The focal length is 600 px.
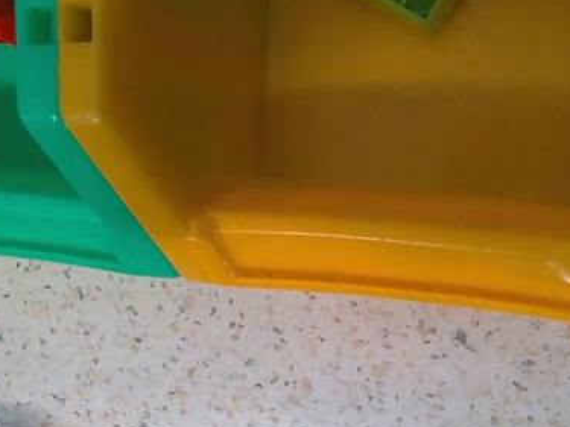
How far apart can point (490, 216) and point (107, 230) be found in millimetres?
91

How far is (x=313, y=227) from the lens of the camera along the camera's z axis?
0.132 metres

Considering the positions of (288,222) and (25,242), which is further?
(25,242)

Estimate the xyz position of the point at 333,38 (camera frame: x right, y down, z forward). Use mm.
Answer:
(14, -49, 170)

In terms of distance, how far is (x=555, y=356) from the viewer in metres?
0.159

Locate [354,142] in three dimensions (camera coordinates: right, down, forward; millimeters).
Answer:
(20, -20, 170)

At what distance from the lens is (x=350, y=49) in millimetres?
168

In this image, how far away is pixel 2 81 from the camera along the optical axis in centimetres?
21.0

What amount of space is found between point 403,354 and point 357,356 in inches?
0.55

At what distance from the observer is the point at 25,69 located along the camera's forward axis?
0.369ft

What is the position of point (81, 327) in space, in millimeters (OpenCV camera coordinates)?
(-74, 41, 214)

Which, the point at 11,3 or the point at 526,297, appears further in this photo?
the point at 11,3

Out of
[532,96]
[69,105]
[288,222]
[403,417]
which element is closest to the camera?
[69,105]

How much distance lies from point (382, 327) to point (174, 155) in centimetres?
8.3

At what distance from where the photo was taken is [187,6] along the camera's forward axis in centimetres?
13.3

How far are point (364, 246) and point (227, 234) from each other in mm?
32

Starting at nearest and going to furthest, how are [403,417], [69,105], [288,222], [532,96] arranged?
[69,105] < [288,222] < [532,96] < [403,417]

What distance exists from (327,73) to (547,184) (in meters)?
0.067

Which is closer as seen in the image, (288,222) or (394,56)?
(288,222)

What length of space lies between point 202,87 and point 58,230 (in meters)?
0.057

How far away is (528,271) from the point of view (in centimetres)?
12.2

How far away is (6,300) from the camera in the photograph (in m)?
0.225

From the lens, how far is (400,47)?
0.538 feet
